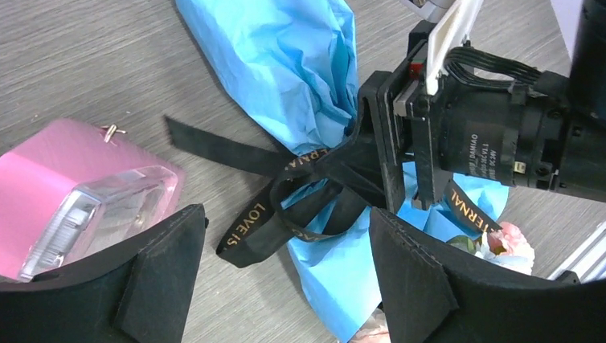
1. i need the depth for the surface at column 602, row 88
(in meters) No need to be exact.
0.13 m.
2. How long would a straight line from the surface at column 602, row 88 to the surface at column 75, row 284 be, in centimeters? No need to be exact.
17 cm.
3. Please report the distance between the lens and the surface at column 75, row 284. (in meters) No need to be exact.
0.06 m.
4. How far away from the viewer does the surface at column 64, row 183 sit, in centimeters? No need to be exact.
12 cm.
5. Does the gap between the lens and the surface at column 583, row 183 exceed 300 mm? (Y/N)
N.
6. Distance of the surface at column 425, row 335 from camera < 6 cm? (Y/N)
N.
